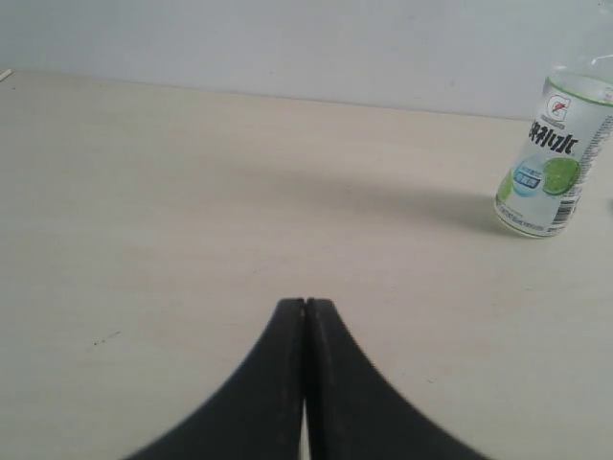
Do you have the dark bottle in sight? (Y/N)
N.
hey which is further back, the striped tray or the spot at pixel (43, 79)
No striped tray visible.
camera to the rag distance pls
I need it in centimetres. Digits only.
Not found.
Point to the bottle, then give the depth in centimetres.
(553, 158), 41.4 cm
